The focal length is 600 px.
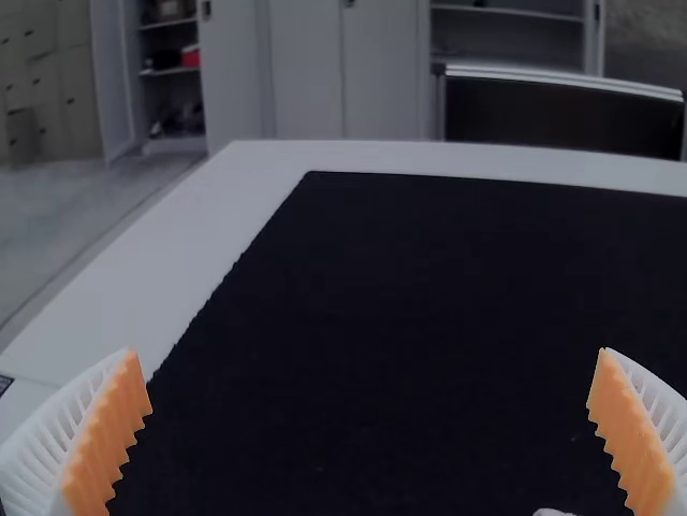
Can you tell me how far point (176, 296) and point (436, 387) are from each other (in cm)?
28.7

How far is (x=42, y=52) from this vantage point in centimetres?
344.7

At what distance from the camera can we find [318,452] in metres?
0.372

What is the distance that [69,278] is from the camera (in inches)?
91.24

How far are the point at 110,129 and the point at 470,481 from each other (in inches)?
158.18

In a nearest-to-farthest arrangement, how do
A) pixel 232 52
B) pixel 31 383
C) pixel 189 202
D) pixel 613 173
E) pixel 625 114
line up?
pixel 31 383, pixel 189 202, pixel 613 173, pixel 625 114, pixel 232 52

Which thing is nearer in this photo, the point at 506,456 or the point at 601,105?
the point at 506,456

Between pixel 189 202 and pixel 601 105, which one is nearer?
pixel 189 202

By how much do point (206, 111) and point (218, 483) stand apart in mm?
3280

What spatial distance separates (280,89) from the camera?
3659mm

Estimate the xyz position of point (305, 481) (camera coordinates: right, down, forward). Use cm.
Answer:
(-4.3, 13.3, 34.7)

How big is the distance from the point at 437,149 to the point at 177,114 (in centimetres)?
368.1

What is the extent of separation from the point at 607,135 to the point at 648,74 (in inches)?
101.69

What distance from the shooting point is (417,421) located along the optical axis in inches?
15.73

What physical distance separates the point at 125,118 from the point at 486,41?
2.571 m

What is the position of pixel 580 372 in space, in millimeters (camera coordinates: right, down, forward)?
(165, 83, 443)

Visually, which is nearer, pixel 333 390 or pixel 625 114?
pixel 333 390

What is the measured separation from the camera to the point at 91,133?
3677 millimetres

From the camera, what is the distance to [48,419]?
0.096 m

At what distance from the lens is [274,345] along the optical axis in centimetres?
48.4

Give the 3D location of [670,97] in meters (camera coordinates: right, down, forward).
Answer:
(0.866, -0.501, 1.459)

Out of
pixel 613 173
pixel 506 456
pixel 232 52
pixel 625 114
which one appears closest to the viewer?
pixel 506 456

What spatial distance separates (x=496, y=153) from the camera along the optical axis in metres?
1.035
